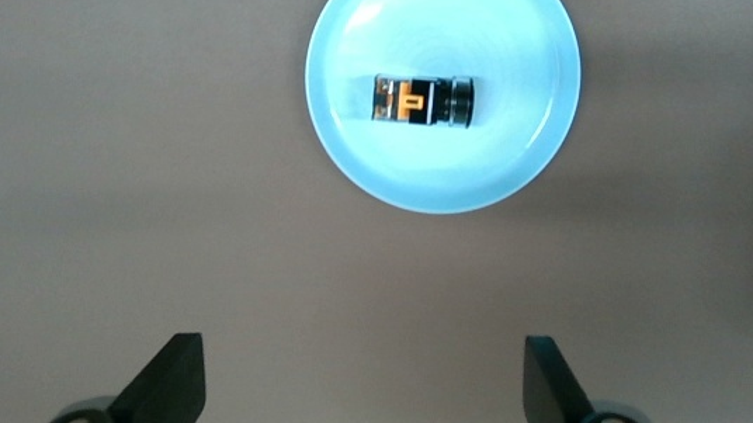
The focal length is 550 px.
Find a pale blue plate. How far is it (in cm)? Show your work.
Location: (439, 6)
Edge pixels: (305, 75), (579, 75)
Size in pixels = 579 - 305 = 274 px
Real size ≈ 18.6 cm
Distance from the camera = focal length · real size / size in pixels = 550 · 18.6 / 274 = 37.3 cm
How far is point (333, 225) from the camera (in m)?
0.420
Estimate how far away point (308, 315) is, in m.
0.440
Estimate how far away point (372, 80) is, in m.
0.385
